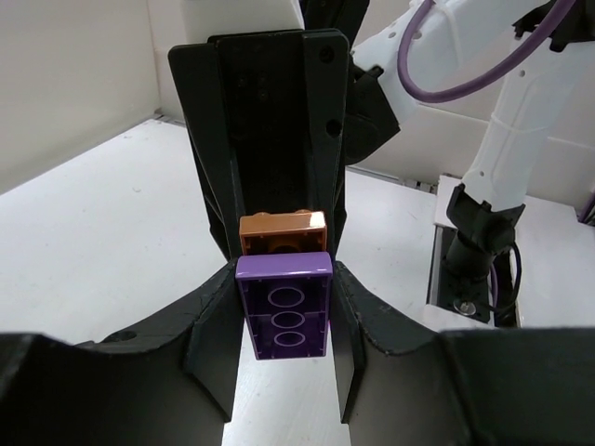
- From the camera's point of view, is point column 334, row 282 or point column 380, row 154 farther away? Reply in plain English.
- The more distant is point column 380, row 154.
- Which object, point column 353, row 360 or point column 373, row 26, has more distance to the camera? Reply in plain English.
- Point column 373, row 26 lies farther out.
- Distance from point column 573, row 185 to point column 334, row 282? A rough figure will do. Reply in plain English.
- Just about 0.83 m.
